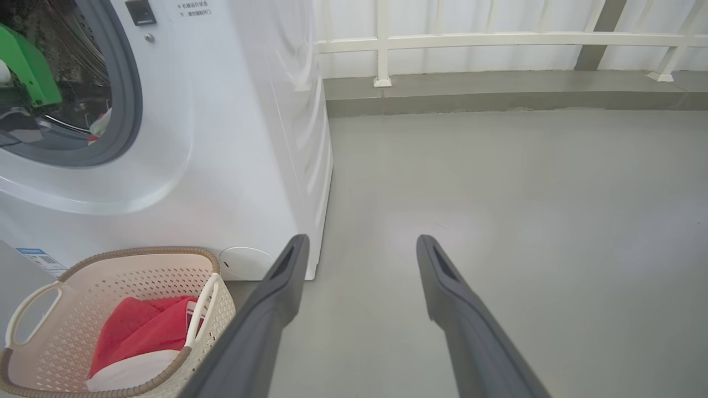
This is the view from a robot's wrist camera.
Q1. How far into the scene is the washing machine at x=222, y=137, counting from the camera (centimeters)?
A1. Roughly 29.7 cm.

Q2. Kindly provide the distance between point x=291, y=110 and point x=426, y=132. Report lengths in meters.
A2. Close to 0.597 m.

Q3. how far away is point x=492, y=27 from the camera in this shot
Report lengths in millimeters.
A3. The camera is 913 mm from point x=492, y=27.

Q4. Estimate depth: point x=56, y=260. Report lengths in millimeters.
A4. 487 mm or so.

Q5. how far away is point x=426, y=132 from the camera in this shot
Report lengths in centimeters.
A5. Roughly 86.5 cm.

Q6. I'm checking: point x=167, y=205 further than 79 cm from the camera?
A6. no

